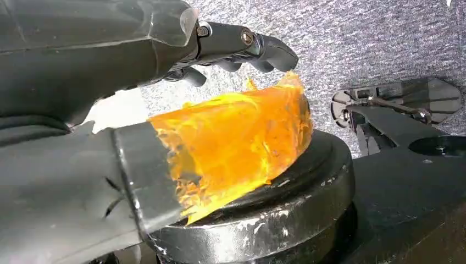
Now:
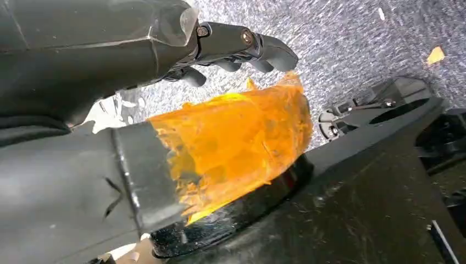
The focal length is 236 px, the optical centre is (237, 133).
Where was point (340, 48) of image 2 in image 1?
[385, 27]
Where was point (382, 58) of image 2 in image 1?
[425, 51]
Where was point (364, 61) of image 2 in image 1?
[405, 50]
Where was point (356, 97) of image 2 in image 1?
[380, 86]
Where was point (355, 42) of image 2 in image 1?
[404, 23]
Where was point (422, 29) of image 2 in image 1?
out of view
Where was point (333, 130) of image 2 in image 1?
[345, 114]
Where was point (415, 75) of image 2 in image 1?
[453, 80]
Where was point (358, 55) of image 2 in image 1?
[400, 40]
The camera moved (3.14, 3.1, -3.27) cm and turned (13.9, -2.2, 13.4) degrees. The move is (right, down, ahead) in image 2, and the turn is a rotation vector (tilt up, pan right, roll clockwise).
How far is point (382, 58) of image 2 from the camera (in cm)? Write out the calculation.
Match in image 1: (425, 51)
Lens distortion: small
With the camera's turn undone = (425, 51) rotated by (-13.9, 2.2, -13.4) degrees = (409, 70)
Parallax in x = 409 - 382 = 27 px
Pixels from centre = 409 - 237 = 172 px
Depth = (focal length · move right - pixels from centre · move ahead) / parallax = (236 · 3.14 - 172 · (-3.27)) / 27 = (741.04 - (-562.44)) / 27 = 1303.48 / 27 = 48.3 cm
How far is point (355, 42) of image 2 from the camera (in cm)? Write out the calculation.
Match in image 1: (404, 23)
Lens distortion: small
With the camera's turn undone = (404, 23) rotated by (-13.9, 2.2, -13.4) degrees = (379, 51)
Parallax in x = 379 - 355 = 24 px
Pixels from centre = 379 - 237 = 142 px
Depth = (focal length · move right - pixels from centre · move ahead) / parallax = (236 · 3.14 - 142 · (-3.27)) / 24 = (741.04 - (-464.34)) / 24 = 1205.38 / 24 = 50.2 cm
